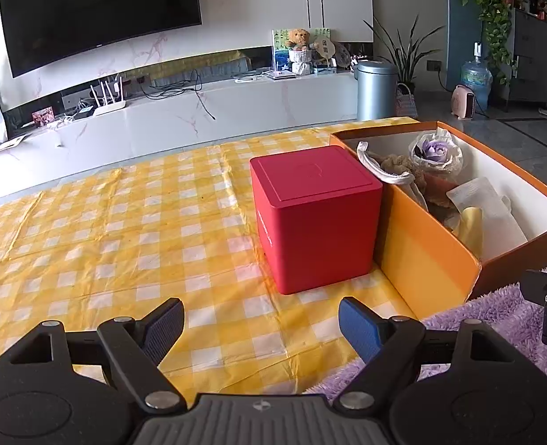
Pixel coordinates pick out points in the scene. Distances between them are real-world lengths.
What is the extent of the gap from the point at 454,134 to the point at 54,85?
213.8 cm

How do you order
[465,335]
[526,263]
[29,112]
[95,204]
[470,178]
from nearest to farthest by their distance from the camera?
1. [465,335]
2. [526,263]
3. [470,178]
4. [95,204]
5. [29,112]

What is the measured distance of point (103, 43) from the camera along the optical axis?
4.967 ft

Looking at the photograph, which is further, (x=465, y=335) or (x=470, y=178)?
(x=470, y=178)

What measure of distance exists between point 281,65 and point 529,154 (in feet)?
5.636

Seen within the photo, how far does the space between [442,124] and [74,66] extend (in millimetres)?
2023

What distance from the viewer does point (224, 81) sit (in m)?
1.889

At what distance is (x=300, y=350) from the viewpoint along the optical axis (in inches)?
12.19

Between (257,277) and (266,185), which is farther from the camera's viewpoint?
(257,277)

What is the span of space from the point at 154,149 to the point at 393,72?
1.474 m

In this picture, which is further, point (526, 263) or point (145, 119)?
point (145, 119)

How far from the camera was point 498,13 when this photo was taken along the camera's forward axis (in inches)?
73.82

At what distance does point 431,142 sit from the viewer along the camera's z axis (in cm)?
44.1

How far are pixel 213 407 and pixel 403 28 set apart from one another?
2.645m

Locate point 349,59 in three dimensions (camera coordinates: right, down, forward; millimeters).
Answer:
(519, -1091, 2002)

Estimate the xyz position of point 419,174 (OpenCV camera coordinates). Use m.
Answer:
(0.176, -0.058, 0.372)

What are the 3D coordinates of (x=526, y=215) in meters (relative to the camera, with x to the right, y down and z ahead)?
(0.342, -0.010, 0.352)

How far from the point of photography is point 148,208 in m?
0.540

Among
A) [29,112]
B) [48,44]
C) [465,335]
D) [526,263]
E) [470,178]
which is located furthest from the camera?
[29,112]

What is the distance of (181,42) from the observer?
5.708 ft

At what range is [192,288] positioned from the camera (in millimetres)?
386

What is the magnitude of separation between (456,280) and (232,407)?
25.7 centimetres

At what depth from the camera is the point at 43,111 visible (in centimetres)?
166.4
